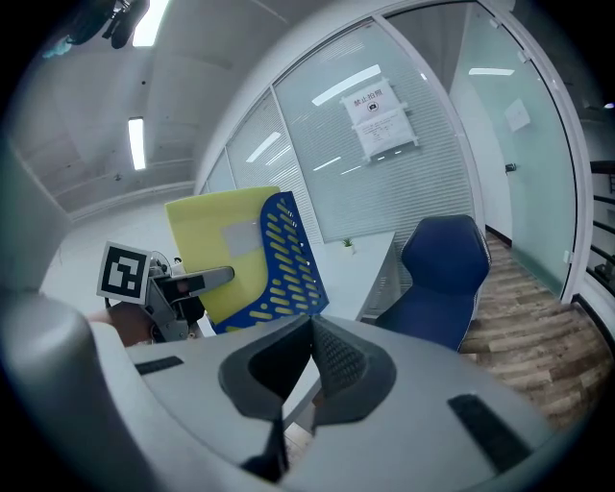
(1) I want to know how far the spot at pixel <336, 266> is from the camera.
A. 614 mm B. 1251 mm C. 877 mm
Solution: A. 614 mm
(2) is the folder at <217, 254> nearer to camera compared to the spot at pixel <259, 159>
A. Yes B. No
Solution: A. Yes
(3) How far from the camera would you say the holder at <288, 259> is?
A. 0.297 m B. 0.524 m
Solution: A. 0.297 m
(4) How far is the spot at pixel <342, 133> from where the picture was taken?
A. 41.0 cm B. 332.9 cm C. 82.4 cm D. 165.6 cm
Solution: C. 82.4 cm
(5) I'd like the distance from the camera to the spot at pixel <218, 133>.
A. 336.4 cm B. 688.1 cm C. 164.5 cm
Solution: C. 164.5 cm
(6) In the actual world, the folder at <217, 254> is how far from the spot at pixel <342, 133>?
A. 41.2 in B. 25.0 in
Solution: A. 41.2 in
